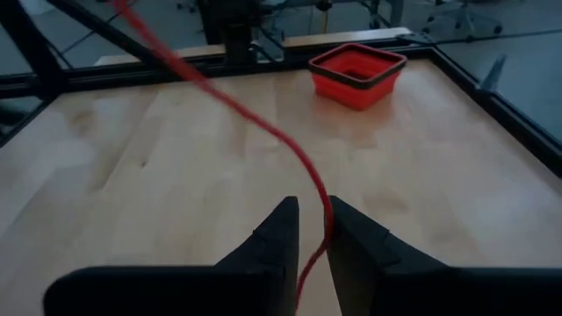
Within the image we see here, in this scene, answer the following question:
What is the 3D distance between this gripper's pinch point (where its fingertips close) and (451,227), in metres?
0.225

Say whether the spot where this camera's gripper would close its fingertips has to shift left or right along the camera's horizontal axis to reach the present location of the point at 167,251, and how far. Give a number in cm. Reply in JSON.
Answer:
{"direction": "left", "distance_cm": 12.2}

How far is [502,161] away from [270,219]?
14.15 inches

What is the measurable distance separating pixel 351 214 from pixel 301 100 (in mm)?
399

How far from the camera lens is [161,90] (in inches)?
20.94

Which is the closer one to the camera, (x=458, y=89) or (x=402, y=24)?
(x=458, y=89)

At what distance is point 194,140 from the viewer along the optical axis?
0.408 m

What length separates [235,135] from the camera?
0.408 m

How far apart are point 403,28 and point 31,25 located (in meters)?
0.748

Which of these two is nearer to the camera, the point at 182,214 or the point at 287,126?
the point at 182,214

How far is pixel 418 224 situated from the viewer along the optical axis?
0.275 meters

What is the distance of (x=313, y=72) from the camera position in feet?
1.477

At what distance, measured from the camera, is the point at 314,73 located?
448 mm

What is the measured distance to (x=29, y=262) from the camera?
275 mm

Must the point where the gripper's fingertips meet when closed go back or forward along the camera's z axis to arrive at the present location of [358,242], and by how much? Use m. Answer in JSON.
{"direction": "back", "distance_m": 0.042}

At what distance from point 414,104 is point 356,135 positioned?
122 millimetres

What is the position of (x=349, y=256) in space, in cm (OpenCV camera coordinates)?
(1.7, 2.5, 7.3)

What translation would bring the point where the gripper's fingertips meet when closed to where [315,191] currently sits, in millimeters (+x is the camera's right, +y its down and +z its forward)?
(26, 17, 208)

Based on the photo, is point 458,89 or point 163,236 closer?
point 163,236

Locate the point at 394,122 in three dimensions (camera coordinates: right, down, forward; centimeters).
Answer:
(15.8, -5.2, 40.4)

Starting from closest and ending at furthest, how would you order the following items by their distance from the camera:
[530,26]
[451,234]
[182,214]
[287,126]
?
[451,234], [182,214], [287,126], [530,26]

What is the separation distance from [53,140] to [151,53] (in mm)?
223

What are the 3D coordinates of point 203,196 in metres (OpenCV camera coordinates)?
(-0.091, 0.042, 0.324)

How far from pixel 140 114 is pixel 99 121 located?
65mm

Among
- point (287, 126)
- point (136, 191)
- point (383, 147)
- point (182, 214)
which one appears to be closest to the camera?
point (182, 214)

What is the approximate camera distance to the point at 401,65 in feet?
1.406

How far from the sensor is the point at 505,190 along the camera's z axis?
0.299 meters
